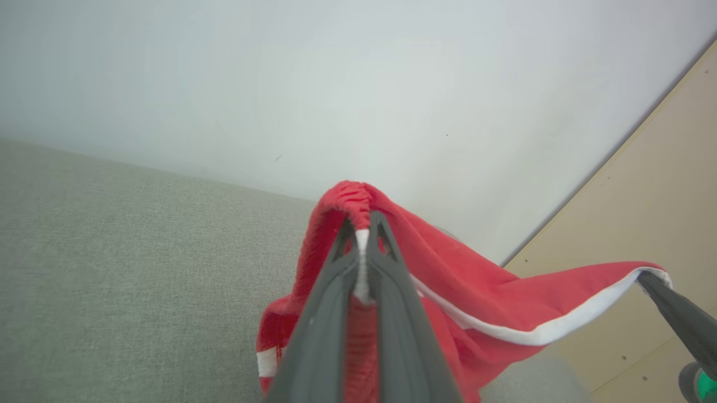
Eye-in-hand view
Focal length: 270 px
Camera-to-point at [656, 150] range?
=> about 94.6 centimeters
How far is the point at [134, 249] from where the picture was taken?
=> about 23.7 centimeters
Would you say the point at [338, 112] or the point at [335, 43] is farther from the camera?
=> the point at [338, 112]
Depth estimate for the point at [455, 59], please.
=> about 60.2 centimeters
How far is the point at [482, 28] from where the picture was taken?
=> about 57.8 centimeters
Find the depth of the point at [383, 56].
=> about 53.7 centimeters
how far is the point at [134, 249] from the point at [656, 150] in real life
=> about 152.5 centimeters
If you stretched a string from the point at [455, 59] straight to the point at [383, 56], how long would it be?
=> about 18.6 centimeters
